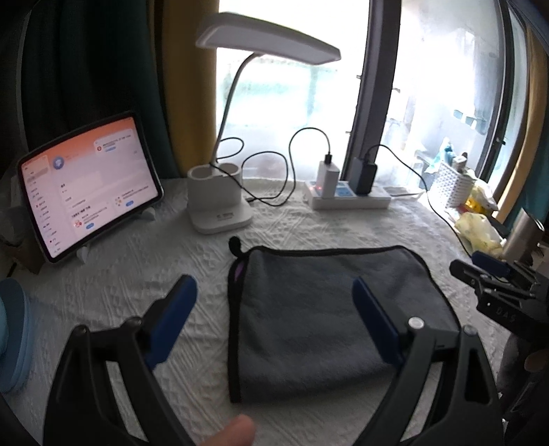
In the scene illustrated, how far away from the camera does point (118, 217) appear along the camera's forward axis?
11.13 inches

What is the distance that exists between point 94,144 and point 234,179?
251mm

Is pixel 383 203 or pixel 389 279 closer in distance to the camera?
pixel 389 279

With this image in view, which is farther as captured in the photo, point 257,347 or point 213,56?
point 213,56

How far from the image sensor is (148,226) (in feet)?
1.01

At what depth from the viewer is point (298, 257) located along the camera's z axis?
0.942 ft

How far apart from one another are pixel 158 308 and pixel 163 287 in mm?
177

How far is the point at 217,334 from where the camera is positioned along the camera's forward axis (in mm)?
196

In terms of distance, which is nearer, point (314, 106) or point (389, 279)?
point (389, 279)

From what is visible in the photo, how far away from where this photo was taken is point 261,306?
0.22m

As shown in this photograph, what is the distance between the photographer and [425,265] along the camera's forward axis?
28.0 cm

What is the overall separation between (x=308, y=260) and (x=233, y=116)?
38.1 cm

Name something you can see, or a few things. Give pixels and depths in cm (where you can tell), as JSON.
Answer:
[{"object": "grey towel", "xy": [330, 310], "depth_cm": 22.5}, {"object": "white textured tablecloth", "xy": [133, 275], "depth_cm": 23.2}, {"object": "power strip", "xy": [348, 198], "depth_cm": 39.8}, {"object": "tablet", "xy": [88, 184]}]

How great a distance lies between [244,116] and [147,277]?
1.352 ft

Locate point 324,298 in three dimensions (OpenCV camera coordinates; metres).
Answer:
(0.059, 0.089, 0.238)

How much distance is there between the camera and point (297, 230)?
1.133ft

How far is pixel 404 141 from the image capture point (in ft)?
1.90

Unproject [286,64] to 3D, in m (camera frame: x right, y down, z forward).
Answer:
(0.030, -0.372, 0.403)
